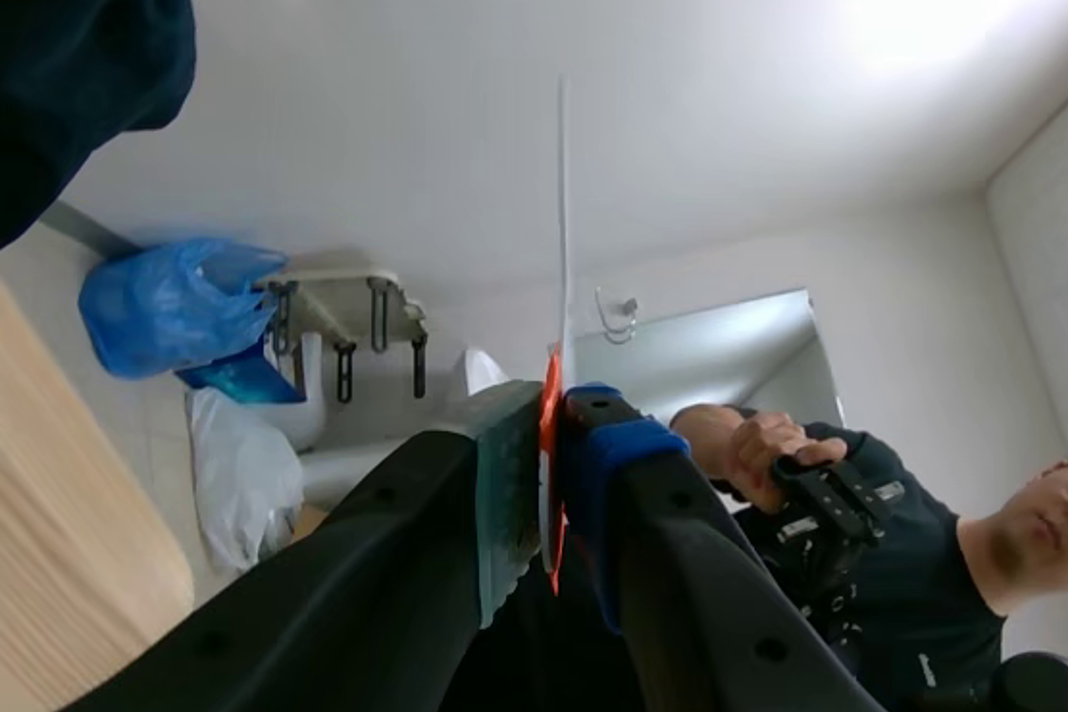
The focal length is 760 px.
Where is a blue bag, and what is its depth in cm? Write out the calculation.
Location: (168, 308)
Endpoints: (174, 243), (200, 365)
Size in the image = sqrt((200 - 174)^2 + (365 - 243)^2) = 125 px
Actual size: about 27.9 cm
Depth = focal length * actual size / size in the image = 760 * 27.9 / 125 = 169.6 cm
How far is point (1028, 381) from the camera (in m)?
2.385
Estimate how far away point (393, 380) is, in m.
2.420
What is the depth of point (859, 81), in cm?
169.1
